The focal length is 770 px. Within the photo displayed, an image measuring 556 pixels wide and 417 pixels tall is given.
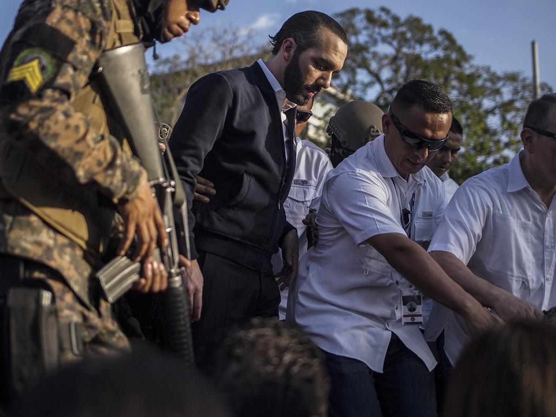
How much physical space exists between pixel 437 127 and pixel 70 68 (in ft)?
6.59

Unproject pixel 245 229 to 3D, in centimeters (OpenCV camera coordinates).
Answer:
(-14, 9, 342)

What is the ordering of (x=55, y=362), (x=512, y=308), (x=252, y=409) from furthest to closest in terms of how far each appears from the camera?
(x=512, y=308), (x=55, y=362), (x=252, y=409)

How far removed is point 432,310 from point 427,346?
0.40 m

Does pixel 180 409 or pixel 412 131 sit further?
pixel 412 131

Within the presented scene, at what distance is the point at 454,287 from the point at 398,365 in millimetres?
469

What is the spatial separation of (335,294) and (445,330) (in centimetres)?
62

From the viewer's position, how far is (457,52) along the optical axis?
845 inches

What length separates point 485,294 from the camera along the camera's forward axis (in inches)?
129

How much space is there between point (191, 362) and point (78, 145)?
748 mm

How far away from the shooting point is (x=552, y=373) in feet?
5.16

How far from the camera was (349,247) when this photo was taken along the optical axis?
362 cm

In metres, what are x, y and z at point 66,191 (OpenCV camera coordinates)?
(-0.60, -0.05, 2.18)

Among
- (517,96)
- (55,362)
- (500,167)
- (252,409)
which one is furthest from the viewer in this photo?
(517,96)

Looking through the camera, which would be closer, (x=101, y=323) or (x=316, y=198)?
(x=101, y=323)

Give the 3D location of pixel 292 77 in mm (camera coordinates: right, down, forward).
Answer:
(68, -614, 3634)

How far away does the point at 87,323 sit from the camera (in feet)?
6.96

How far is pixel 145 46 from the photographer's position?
2.43 metres

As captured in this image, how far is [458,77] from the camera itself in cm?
2118

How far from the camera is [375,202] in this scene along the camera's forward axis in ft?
11.5

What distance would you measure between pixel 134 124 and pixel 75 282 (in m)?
0.53

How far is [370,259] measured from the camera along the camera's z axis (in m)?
3.60

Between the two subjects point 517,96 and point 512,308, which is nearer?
point 512,308
